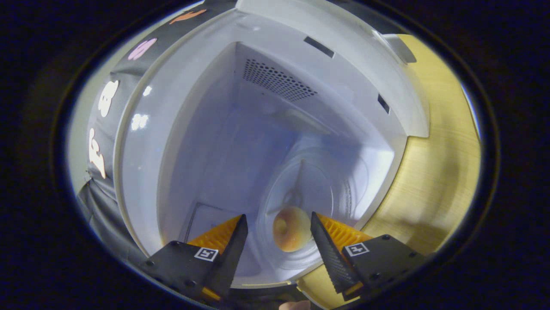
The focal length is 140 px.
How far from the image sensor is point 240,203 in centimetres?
33.7

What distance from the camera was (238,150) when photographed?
33.2 cm

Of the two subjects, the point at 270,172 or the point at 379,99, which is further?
the point at 270,172

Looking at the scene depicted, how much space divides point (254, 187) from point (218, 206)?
112 mm

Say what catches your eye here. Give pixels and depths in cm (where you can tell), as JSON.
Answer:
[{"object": "perforated vent", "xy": [279, 79], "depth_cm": 8.5}, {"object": "ring-shaped doughnut", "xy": [292, 234]}, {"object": "table", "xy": [434, 185]}, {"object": "round glass turntable", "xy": [318, 190]}]

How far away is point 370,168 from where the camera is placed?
0.432 feet

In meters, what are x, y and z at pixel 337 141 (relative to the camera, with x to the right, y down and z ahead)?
(0.095, -0.028, 0.195)

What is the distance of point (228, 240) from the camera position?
0.081m

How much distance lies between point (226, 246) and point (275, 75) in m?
0.138

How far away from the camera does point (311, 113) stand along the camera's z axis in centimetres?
13.7

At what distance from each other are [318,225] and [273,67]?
15.1cm

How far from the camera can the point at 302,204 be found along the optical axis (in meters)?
0.212

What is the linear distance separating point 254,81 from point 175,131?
3.24 inches

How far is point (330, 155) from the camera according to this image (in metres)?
0.203

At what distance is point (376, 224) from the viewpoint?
12.6 cm

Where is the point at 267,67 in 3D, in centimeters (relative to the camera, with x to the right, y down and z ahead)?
(-0.5, -6.6, 7.1)

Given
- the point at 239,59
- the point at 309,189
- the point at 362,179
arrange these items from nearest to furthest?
the point at 239,59
the point at 362,179
the point at 309,189

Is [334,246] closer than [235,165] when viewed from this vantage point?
Yes
